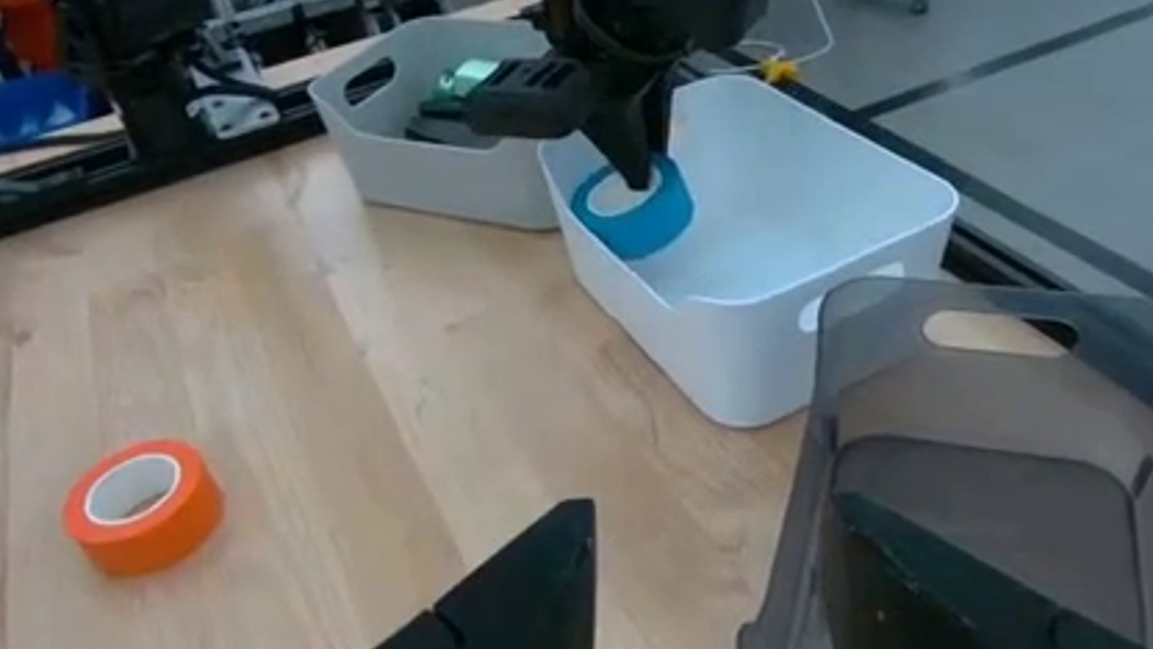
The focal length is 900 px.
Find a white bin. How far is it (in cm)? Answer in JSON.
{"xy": [821, 214], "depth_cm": 50.4}
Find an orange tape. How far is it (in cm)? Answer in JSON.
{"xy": [145, 506], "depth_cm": 42.4}
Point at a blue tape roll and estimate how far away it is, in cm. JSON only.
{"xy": [636, 234], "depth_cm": 48.2}
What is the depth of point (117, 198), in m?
0.68
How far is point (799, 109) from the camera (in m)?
0.49
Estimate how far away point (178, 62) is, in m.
0.66
